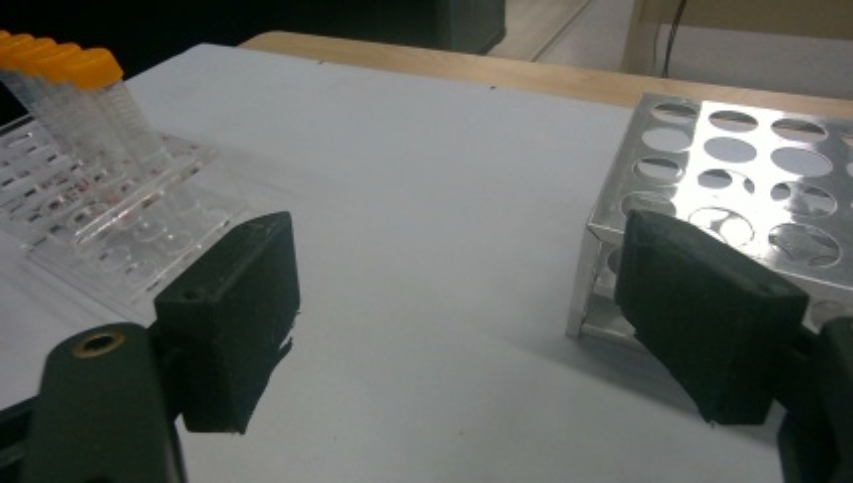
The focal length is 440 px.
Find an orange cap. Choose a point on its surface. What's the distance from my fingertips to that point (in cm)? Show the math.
Where the fingertips would meet: at (460, 274), depth ≈ 11.2 cm
Orange cap: at (93, 69), depth ≈ 19.5 cm
Forward = object depth − fingertip depth = 19.5 − 11.2 = 8.3 cm
Right of the fingertips ≈ -15.9 cm
Down from the fingertips ≈ -8.6 cm
Straight-line distance = √(forward² + right² + down²) = √(8.3² + (-15.9)² + (-8.6)²) = 19.9 cm
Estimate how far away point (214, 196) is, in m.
0.32
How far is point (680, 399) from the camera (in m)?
0.18
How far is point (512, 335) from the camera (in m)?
0.21
